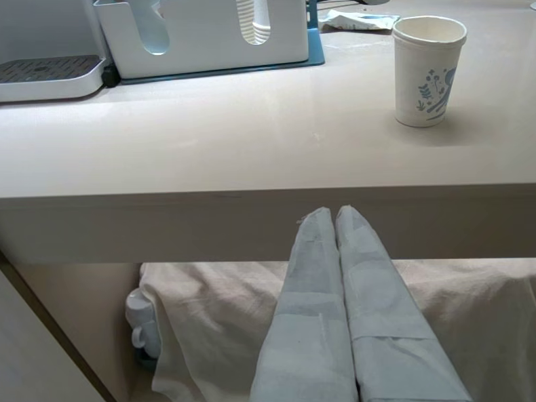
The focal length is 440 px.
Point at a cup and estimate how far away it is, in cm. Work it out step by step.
Position in the image: (427, 70)
Opposite edges: (395, 71), (455, 71)
Apparent size = 455 - 395 = 60 px
Physical size ≈ 5.8 cm
Depth = focal length * physical size / apparent size = 440 * 5.8 / 60 = 42.5 cm
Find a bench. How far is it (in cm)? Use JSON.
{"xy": [133, 146], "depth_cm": 49.9}
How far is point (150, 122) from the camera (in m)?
0.54
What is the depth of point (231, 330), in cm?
76.6
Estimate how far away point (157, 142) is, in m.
0.50
